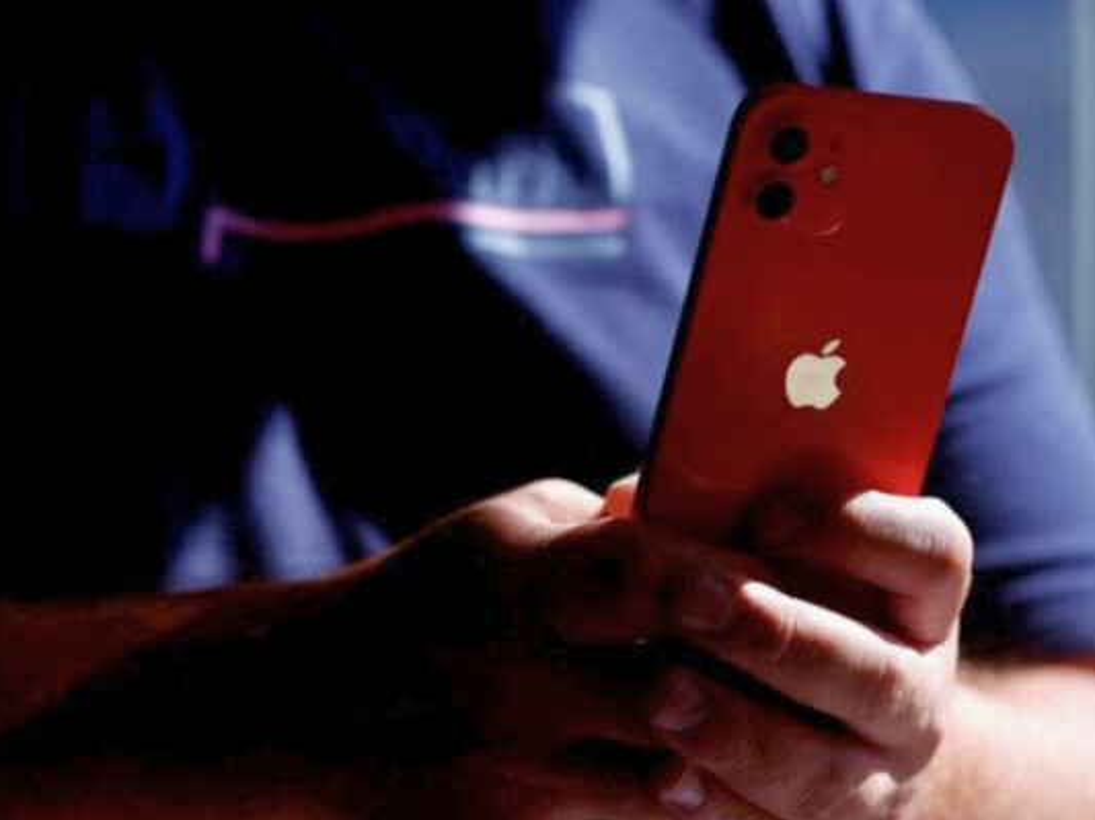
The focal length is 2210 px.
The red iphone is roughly 0.073 meters across.
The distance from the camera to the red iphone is 0.583 meters.
